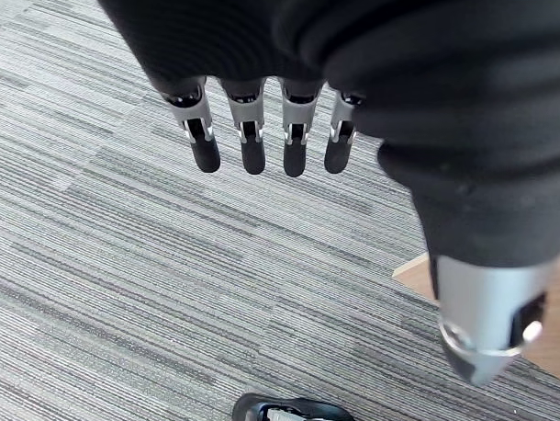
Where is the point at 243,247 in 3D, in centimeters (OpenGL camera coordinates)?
(-7.0, -7.3, -54.8)

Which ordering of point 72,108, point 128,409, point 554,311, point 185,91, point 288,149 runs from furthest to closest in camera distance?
point 72,108
point 128,409
point 554,311
point 288,149
point 185,91

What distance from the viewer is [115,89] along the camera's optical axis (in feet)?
2.31

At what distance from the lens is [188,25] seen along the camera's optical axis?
5.5 cm

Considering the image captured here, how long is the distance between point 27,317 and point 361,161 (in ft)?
2.34

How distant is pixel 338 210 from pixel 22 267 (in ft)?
1.96

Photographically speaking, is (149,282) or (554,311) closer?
(554,311)

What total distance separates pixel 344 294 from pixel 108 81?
75.1cm

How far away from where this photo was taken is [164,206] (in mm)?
573

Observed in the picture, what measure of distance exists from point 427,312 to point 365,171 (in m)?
0.33

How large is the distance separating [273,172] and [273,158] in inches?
1.52

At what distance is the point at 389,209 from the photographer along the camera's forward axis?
0.62 metres

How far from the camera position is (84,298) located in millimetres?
481

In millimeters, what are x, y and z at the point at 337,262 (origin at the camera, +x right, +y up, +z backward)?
(116, -104, -553)

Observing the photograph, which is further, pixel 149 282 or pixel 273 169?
pixel 273 169

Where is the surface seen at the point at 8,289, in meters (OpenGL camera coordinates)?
(-0.458, -0.133, -0.477)

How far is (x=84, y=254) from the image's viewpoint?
51.4 centimetres

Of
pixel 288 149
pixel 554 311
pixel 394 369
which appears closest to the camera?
pixel 288 149

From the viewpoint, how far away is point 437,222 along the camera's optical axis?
4.8cm

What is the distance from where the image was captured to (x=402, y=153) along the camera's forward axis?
1.74 inches

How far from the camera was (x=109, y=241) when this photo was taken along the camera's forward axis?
1.737ft
